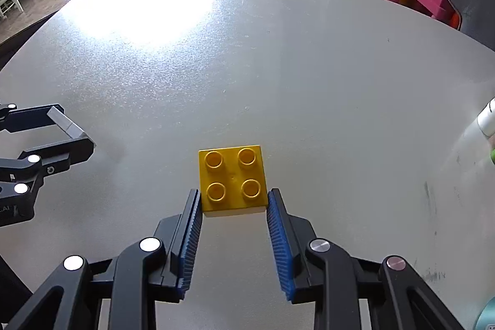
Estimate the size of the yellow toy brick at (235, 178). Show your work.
Real size ≈ 3.1 cm
Opposite edges: (200, 182), (264, 176)
Apparent size = √((264 - 200)² + (182 - 176)²) = 64 px
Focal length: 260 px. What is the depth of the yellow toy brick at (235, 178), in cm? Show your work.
Distance from the camera = focal length · real size / apparent size = 260 · 3.1 / 64 = 12.6 cm
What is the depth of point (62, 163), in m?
0.135
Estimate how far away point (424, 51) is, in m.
0.264
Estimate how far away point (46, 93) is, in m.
0.263
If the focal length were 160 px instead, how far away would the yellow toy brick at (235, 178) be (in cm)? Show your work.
Distance from the camera = focal length · real size / apparent size = 160 · 3.1 / 64 = 7.8 cm
